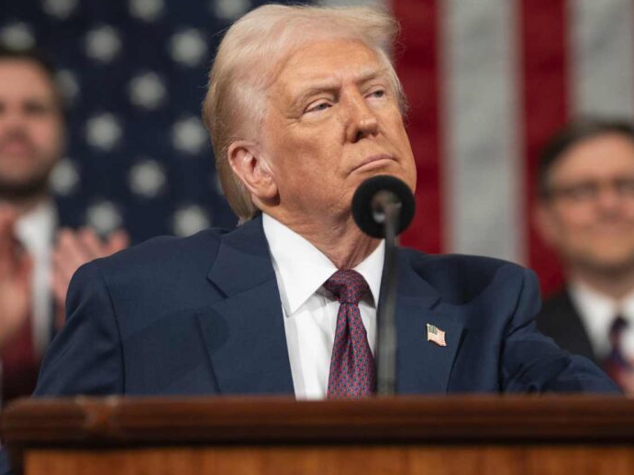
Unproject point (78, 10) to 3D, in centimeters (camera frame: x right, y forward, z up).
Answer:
(-76, 871, 72)

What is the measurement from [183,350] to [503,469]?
1.33 metres

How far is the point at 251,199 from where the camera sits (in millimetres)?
4950

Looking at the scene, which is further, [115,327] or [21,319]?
[21,319]

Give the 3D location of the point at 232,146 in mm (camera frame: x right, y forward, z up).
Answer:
(-153, 4950, 165)

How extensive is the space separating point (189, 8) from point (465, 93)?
951 millimetres

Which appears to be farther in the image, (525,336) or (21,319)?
(21,319)

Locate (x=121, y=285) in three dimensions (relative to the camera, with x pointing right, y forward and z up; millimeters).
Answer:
(-306, 4281, -75)

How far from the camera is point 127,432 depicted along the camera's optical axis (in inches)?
115

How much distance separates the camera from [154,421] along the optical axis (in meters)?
2.91

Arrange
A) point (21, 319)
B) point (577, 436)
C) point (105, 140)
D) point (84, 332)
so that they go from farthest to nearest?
point (105, 140) → point (21, 319) → point (84, 332) → point (577, 436)

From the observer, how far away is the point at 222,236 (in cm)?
463

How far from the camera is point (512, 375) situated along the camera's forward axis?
13.8ft

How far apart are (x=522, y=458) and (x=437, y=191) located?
6.12 meters

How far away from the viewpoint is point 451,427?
2.85 metres

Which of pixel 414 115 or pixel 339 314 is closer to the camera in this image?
pixel 339 314

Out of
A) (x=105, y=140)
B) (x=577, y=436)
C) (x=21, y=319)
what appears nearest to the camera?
(x=577, y=436)

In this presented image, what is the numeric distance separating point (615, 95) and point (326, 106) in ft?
14.5

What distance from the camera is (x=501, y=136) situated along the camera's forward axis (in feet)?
29.5

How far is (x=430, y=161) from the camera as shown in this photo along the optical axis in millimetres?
8993

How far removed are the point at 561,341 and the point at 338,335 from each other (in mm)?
3841

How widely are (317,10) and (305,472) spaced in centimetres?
206

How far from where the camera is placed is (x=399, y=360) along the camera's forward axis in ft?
13.8
